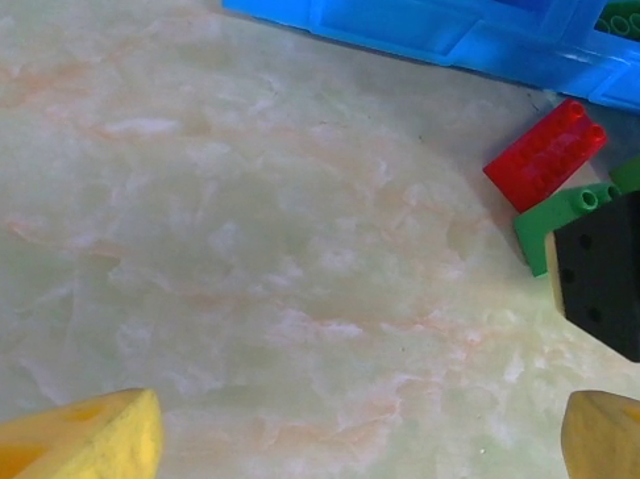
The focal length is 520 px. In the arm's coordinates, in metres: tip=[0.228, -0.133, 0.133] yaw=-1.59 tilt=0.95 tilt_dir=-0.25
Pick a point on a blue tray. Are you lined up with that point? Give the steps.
Blue tray: pixel (382, 7)
Going straight down, the gripper lands at: (266, 414)
Gap right in the image: about 0.029 m
Gap up in the image: about 0.168 m
Image right, in the arm's axes = (cos(yaw), sin(yaw)) = (cos(-1.59), sin(-1.59)) = (-0.019, -1.000)
Image up, in the arm's axes = (-sin(yaw), cos(yaw)) = (1.000, -0.019)
Move = gap right * image right + gap up * image up = 0.029 * (-0.019, -1.000) + 0.168 * (1.000, -0.019) = (0.167, -0.032) m
Goal = tip + move = (0.228, -0.133) + (0.167, -0.032) = (0.395, -0.165) m
Distance to move = sqrt(0.167^2 + (-0.032)^2) = 0.170 m
Lined up (within 0.02 m)? 0.170 >= 0.02, so no
